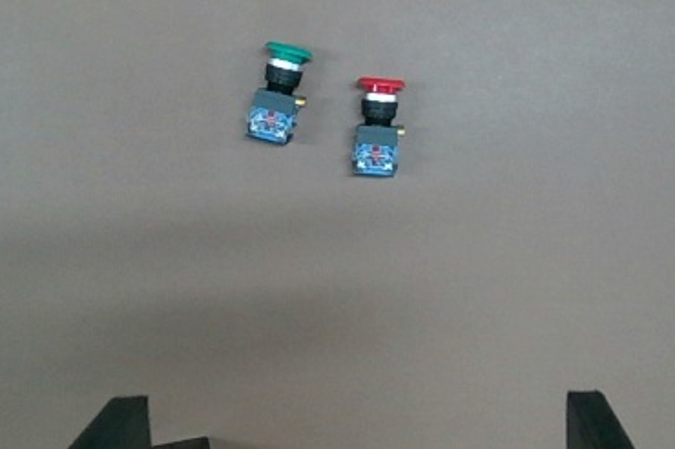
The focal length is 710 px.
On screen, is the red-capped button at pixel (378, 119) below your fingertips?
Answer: no
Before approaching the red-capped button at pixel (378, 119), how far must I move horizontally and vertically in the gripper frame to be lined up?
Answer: left 0.007 m, up 0.036 m
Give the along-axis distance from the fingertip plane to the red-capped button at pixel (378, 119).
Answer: approx. 0.411 m
